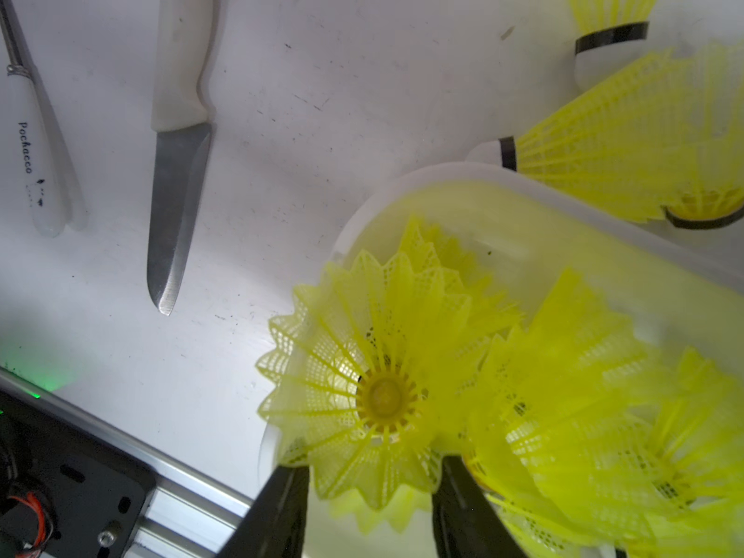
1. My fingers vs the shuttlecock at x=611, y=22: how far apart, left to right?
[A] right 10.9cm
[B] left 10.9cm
[A] right 10.9cm
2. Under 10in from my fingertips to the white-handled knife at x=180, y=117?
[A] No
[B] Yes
[B] Yes
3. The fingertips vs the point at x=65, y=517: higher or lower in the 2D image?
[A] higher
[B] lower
[A] higher
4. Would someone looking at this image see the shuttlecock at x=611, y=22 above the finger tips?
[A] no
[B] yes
[B] yes
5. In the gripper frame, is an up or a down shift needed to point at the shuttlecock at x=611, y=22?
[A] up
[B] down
[A] up
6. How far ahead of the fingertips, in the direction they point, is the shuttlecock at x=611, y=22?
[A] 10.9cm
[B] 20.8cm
[A] 10.9cm
